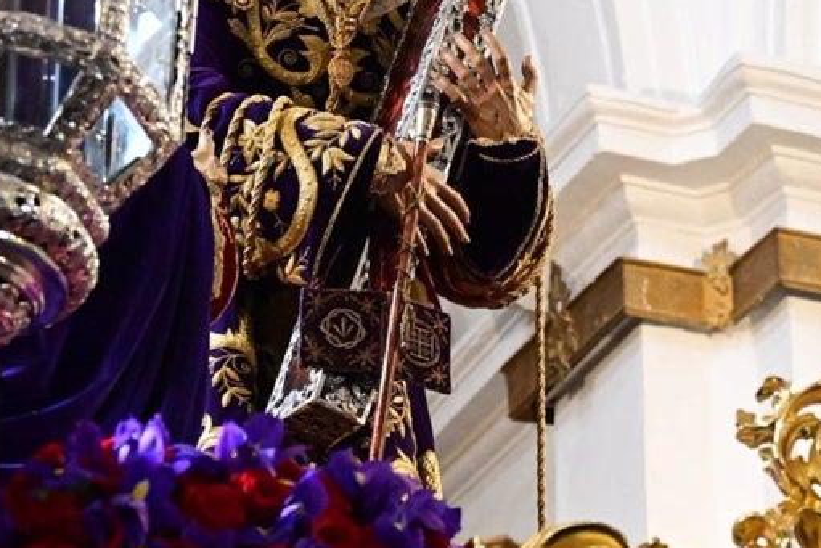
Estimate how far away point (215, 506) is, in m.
2.951
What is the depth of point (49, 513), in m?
2.889
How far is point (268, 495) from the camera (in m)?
3.016
